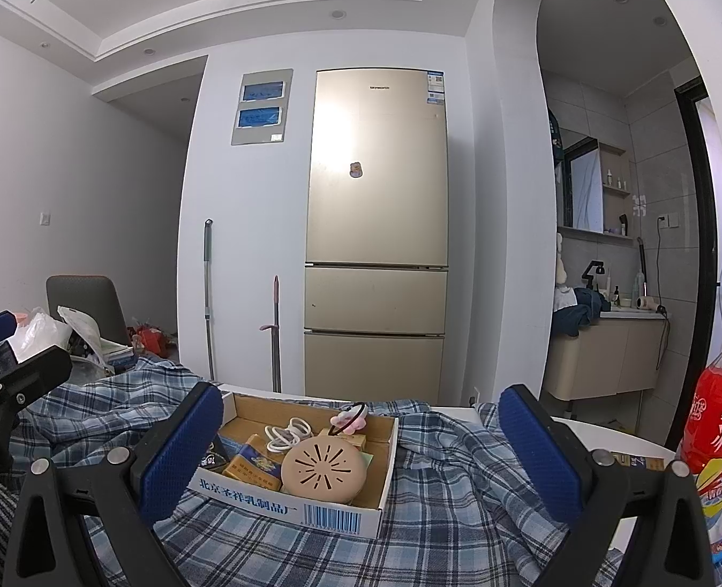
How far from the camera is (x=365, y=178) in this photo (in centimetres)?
116.7

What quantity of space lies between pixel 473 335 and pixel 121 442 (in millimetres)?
1604

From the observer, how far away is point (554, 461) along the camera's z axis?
7.0 cm

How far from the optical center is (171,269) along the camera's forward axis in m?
3.397

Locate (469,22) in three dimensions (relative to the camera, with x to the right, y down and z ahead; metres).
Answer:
(0.660, -1.621, 1.391)

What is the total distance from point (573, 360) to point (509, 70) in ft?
4.432

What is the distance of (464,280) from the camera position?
5.554 feet

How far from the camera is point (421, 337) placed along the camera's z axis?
120.3 cm

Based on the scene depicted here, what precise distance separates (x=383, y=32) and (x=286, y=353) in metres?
2.050

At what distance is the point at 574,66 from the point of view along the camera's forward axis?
4.507 ft

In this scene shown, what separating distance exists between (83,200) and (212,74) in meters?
1.568

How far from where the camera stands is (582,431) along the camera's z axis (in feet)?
1.316

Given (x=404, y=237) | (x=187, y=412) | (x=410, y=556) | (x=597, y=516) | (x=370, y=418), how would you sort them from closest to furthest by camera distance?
(x=597, y=516) → (x=187, y=412) → (x=410, y=556) → (x=370, y=418) → (x=404, y=237)

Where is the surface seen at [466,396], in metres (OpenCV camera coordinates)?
(0.567, 0.552, 1.652)

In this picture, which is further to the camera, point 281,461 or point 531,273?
point 531,273

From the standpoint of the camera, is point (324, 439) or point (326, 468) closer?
point (326, 468)

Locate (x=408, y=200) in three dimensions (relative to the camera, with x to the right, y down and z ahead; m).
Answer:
(0.174, -0.341, 1.163)

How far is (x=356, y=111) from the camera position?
1.146m

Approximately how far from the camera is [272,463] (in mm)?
302

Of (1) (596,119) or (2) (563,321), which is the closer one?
(2) (563,321)

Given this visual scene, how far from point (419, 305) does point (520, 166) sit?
2.422 ft

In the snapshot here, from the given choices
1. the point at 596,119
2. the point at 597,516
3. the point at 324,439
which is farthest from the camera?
the point at 596,119

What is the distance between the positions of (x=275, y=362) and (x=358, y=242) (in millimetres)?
669
